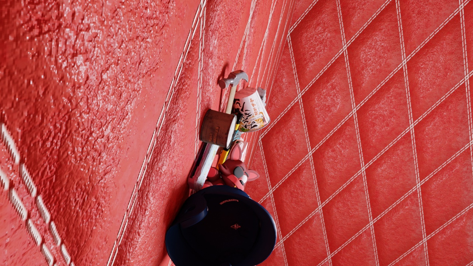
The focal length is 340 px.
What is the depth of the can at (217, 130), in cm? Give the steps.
Edges: (221, 112), (213, 144)
Actual span ≈ 8.8 cm
Span in the image = sqrt((221 - 213)^2 + (144 - 112)^2) = 33 px
Distance from the camera = focal length * actual span / span in the image = 340 * 8.8 / 33 = 90.7 cm
